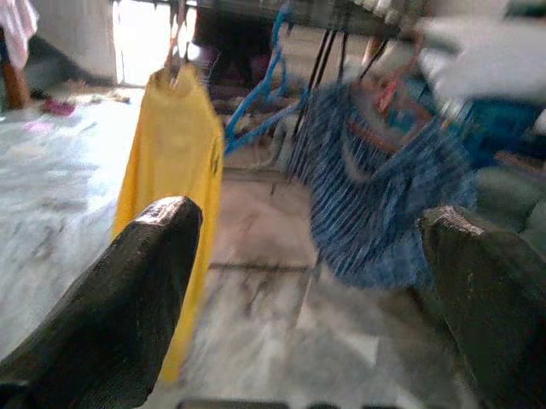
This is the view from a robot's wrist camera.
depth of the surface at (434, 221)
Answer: The surface at (434, 221) sits about 9.7cm away.
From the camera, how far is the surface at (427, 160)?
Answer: Looks like 55.5cm.
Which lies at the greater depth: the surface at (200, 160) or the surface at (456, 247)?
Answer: The more distant is the surface at (200, 160).
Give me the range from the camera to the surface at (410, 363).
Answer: Around 97.1cm.
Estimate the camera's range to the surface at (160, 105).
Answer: I'd estimate 50.8cm.
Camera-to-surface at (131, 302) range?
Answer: Estimated at 6.3cm.
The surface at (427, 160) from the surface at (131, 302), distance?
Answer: Just about 57.0cm.
